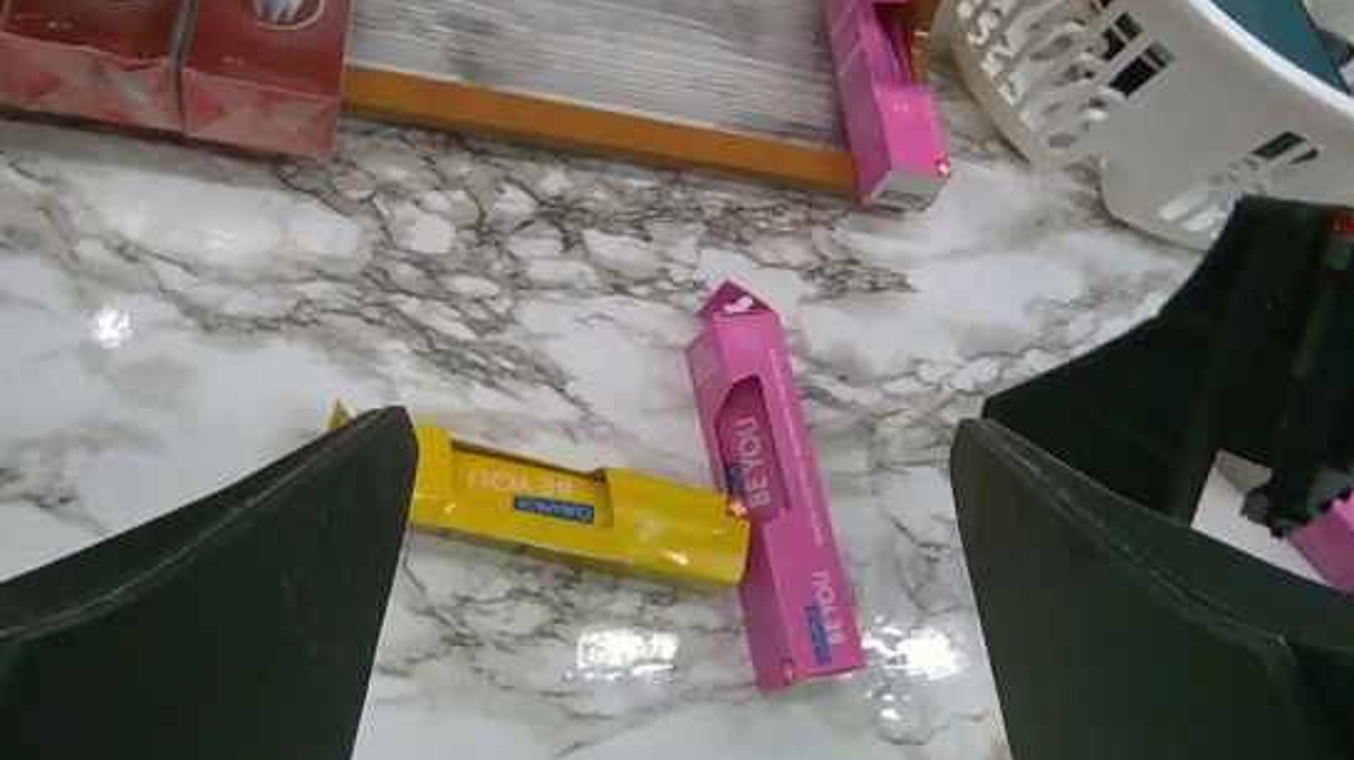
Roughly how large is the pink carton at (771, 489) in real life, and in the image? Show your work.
Real size: about 17.8 cm
Endpoints: (727, 283), (813, 680)
Size in the image = sqrt((813 - 727)^2 + (680 - 283)^2) = 406 px
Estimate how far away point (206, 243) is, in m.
0.399
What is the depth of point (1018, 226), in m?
0.583
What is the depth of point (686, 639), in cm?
40.1
